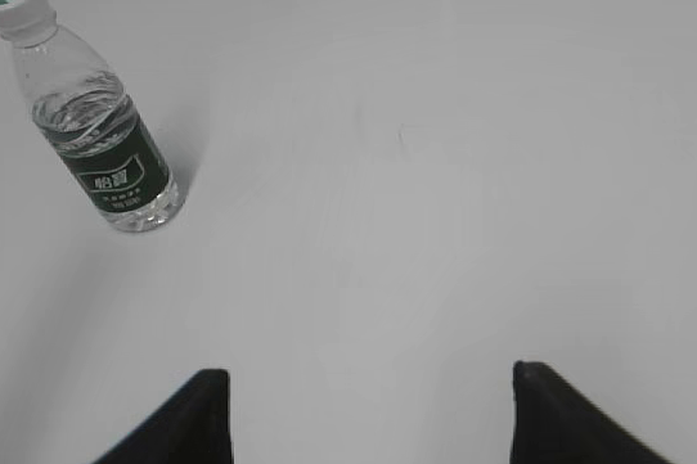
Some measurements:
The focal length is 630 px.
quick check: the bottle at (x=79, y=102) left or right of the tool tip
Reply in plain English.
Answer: Left, as far as I can tell.
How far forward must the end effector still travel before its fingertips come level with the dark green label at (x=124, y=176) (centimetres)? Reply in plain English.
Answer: It's 31.0 centimeters.
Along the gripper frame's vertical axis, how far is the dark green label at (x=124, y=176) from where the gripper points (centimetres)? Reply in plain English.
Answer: It's 3.3 centimeters down.
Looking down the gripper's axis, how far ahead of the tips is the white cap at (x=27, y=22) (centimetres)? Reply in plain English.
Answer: Roughly 27.9 centimeters.
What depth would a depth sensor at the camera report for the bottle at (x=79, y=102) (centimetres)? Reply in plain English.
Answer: 36.8 centimeters, roughly.
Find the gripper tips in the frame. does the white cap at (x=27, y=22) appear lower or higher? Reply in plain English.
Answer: In the frame, the white cap at (x=27, y=22) appears higher than the gripper tips.
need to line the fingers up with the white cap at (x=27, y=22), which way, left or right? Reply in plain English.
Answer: Pretty sure it's left.
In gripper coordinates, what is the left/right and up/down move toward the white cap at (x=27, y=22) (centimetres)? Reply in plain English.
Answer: Move 18.1 centimeters left and 6.0 centimeters up.
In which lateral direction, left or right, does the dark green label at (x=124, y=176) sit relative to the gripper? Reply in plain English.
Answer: That's left.
